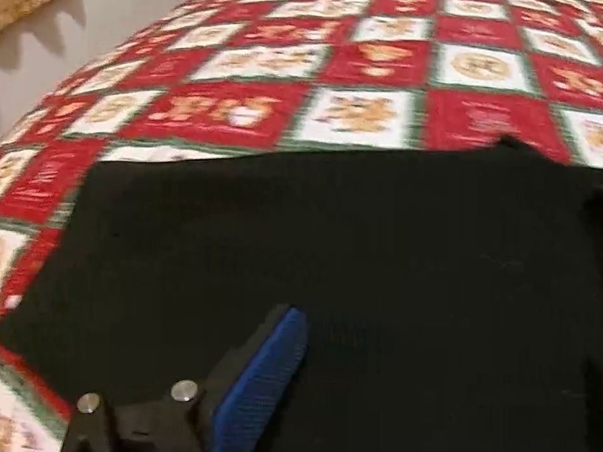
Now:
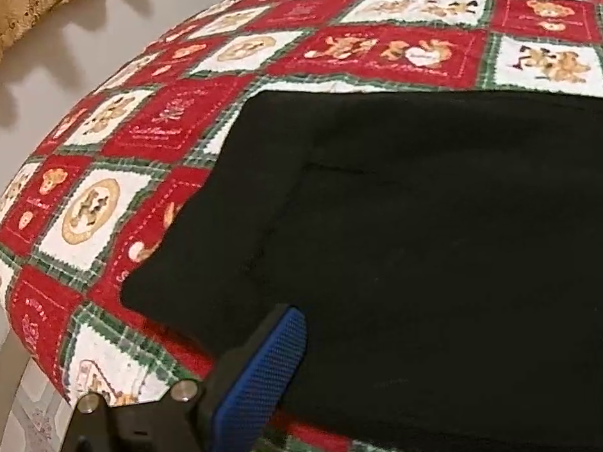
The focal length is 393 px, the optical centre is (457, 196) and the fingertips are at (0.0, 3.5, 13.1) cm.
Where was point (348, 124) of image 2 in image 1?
[142, 197]
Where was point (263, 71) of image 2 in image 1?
[115, 134]
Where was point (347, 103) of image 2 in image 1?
[148, 174]
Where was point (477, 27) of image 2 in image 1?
[304, 79]
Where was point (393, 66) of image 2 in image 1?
[216, 127]
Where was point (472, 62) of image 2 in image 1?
[282, 118]
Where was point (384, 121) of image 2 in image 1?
[170, 190]
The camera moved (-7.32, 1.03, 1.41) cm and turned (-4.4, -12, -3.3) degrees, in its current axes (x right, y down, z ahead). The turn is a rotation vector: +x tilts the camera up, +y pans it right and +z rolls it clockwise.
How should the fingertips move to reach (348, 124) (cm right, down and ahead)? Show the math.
In image 1: (142, 197)
Lens distortion: too large to triangulate
Depth ~ 15.9 cm
Right of the camera ~ -4.6 cm
Down from the camera ~ -3.0 cm
From the fingertips = (right, down, depth) - fingertips = (-4.6, -3.0, 15.9) - (0.0, 3.5, 13.1) = (-4.6, -6.5, 2.8) cm
Between the fingers? no
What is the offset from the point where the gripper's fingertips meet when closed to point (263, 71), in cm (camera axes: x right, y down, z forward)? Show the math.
In image 1: (115, 134)
Lens distortion: too large to triangulate
Depth ~ 25.4 cm
Right of the camera ~ -14.3 cm
Down from the camera ~ -9.2 cm
From the fingertips = (right, down, depth) - fingertips = (-14.3, -9.2, 25.4) - (0.0, 3.5, 13.1) = (-14.3, -12.7, 12.3) cm
Between the fingers? no
